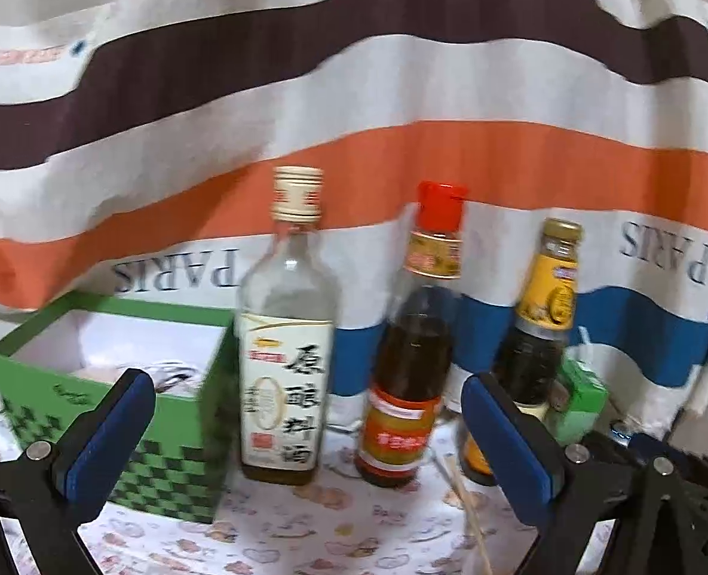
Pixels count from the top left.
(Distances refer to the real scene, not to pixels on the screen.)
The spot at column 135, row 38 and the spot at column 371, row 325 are 26.2 centimeters apart.
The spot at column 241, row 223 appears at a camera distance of 30.3 centimeters.
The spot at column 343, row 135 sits 23.8 centimeters from the camera.
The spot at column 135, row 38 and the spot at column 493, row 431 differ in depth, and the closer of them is the spot at column 493, row 431.
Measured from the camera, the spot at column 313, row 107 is 25.8 centimeters away.
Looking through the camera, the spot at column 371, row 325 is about 27.8 centimeters away.
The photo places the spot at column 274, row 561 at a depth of 28.1 centimeters.
